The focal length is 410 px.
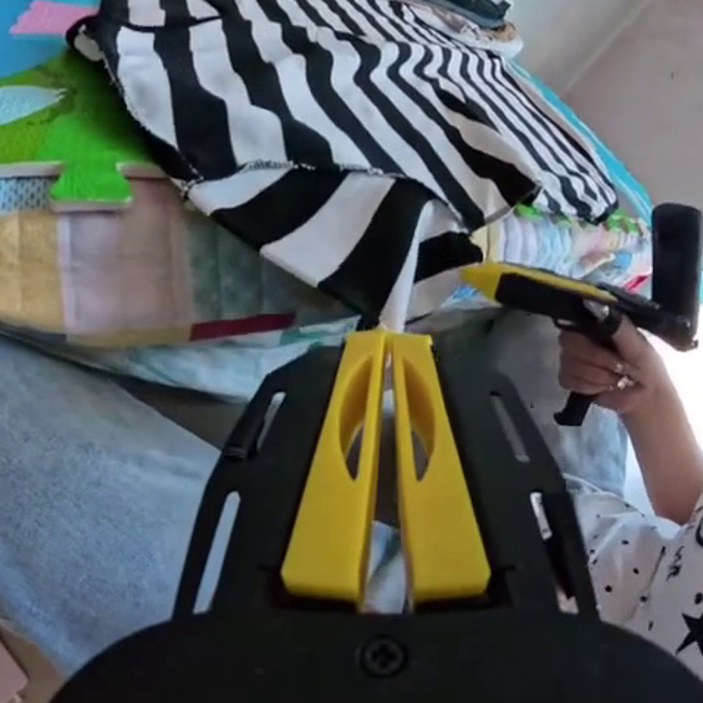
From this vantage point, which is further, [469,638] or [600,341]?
[600,341]

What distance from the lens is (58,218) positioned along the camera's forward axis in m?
0.171

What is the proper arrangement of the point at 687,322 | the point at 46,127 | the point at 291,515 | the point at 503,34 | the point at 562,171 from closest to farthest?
the point at 291,515
the point at 46,127
the point at 687,322
the point at 562,171
the point at 503,34

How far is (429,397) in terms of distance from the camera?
9.6 cm

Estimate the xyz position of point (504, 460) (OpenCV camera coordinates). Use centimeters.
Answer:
(3.1, 2.2, 7.8)

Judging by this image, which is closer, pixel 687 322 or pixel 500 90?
pixel 687 322

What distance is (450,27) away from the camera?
55.4 cm

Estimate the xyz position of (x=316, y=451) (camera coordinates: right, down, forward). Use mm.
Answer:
(-8, 21, 85)

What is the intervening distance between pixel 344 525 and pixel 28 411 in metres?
0.189

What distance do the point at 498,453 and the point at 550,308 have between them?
0.207 m

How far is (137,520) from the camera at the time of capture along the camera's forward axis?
0.612 feet

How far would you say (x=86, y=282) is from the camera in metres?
0.186

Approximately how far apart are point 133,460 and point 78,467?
0.108ft

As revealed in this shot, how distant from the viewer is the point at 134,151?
19.1 cm

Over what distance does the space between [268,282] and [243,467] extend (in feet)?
0.592

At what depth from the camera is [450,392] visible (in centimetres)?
9.5

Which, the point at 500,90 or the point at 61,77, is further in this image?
the point at 500,90

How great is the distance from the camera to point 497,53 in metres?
0.624

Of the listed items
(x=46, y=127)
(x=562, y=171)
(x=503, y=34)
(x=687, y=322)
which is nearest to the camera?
(x=46, y=127)

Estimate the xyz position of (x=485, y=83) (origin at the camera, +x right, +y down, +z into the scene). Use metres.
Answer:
(0.184, -0.382, 0.492)

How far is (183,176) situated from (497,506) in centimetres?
20.4

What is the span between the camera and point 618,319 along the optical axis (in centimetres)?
24.3

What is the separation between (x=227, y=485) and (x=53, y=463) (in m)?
0.153
